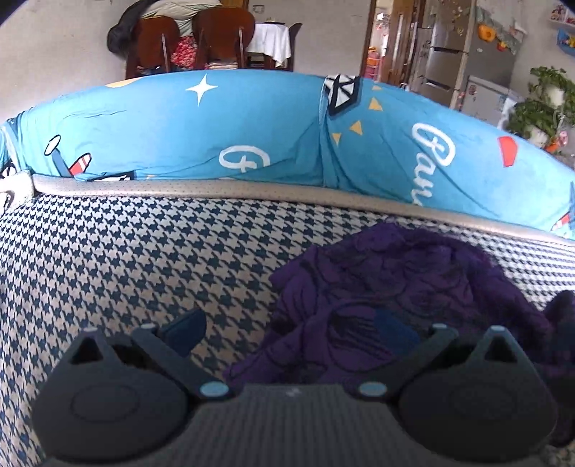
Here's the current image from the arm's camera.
The range from the camera to the sky-blue printed bolster @ (223, 133) is 365 mm.
The Euclidean distance from the spot at pixel (456, 223) to the spot at pixel (252, 54) measures 1729 mm.
Looking through the camera, the spot at pixel (155, 426) is about 45 mm away.
In the comparison between the spot at pixel (252, 54) and the spot at pixel (456, 223), the closer to the camera is the spot at pixel (456, 223).
The distance from the camera to the spot at pixel (297, 85) is 338 mm.
The vector from the sky-blue printed bolster @ (223, 133) to the spot at pixel (471, 65) has a length of 2332 mm.
From the lens, the spot at pixel (493, 91) is about 1264 mm away.
The distance from the spot at pixel (297, 85) to the spot at pixel (217, 89) is 118 mm.
